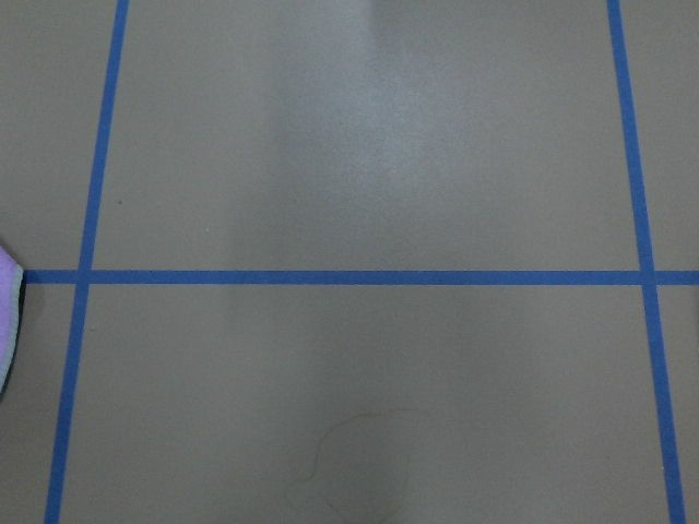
Query: Give the depth of pixel <360, 406> relative to the camera. (in cm) Round it. Number only.
Result: 34
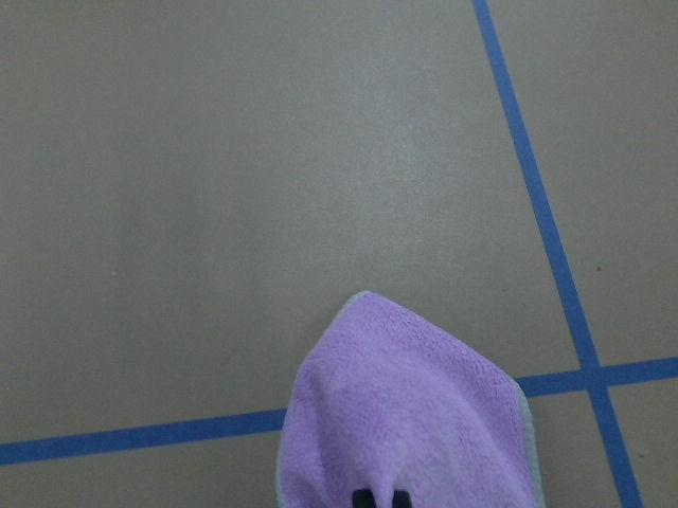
Query: Give the depth of pixel <602, 457> relative to the camera. (in cm) Round it. Number only.
Result: 23
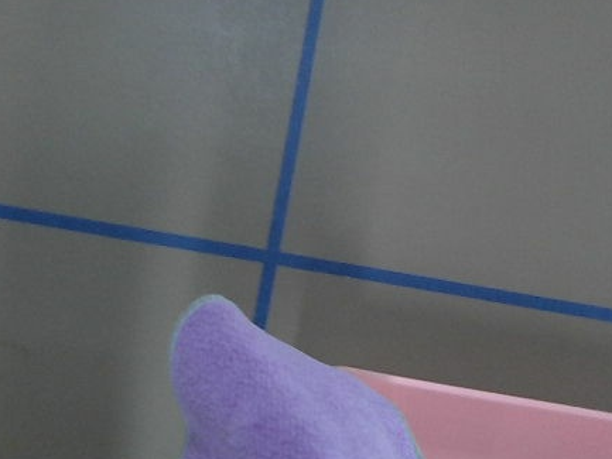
Query: Give the depth of pixel <382, 287> relative to the camera. (in cm) Round it. Number only.
Result: 48
